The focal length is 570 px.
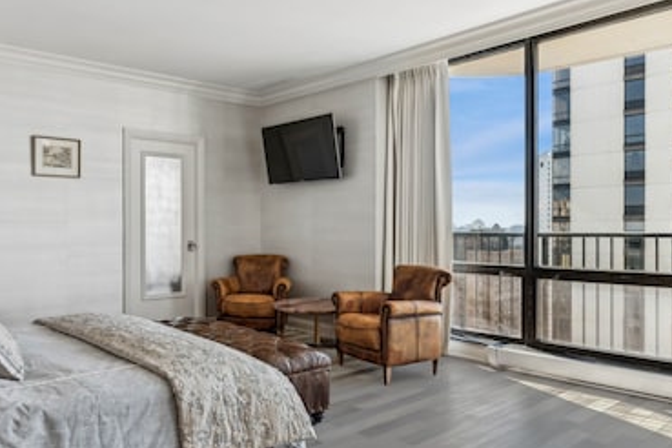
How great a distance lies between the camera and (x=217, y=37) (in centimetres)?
476

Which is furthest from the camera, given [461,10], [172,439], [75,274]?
[75,274]

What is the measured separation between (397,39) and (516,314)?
258 centimetres

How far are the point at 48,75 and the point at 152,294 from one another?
238 cm

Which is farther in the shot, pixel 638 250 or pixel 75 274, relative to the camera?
pixel 75 274

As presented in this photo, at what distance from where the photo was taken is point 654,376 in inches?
162

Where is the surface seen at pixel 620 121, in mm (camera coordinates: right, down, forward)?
(2111, -771, 4582)

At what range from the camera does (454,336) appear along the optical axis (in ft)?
17.6

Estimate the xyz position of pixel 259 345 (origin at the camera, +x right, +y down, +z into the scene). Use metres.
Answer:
(-0.45, 0.70, 3.24)

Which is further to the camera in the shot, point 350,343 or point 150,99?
point 150,99

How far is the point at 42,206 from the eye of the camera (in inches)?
199

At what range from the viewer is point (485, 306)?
5.32 meters

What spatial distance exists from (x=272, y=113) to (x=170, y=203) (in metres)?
1.68

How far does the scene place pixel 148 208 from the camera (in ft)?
19.4

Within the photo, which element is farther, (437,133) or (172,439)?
(437,133)

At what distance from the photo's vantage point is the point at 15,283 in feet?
15.9

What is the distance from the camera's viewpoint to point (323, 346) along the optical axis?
5494mm

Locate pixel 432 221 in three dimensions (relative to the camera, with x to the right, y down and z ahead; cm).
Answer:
(86, -2, 536)

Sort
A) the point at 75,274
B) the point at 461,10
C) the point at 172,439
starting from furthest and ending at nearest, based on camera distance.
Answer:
the point at 75,274
the point at 461,10
the point at 172,439

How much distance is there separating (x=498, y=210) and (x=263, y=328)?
254 cm

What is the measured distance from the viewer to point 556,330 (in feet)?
15.9

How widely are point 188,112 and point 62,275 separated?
224cm

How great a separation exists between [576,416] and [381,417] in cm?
121
